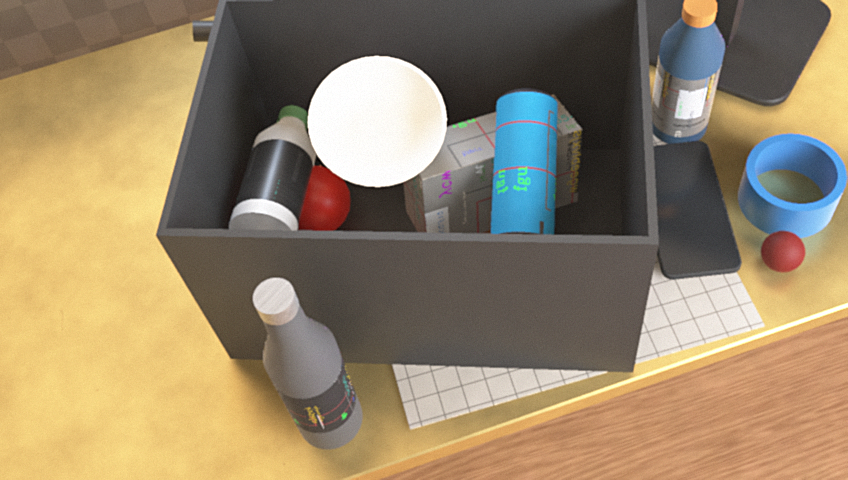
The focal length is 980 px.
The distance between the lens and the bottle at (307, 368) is 756 mm.
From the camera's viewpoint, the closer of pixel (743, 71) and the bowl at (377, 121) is the bowl at (377, 121).
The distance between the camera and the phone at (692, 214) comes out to 965 mm.
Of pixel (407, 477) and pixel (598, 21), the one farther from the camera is pixel (407, 477).
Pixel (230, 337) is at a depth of 897 mm.
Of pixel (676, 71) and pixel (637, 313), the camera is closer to pixel (637, 313).
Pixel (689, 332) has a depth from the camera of 906 mm.
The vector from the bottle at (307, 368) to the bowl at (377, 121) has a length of 235 mm.
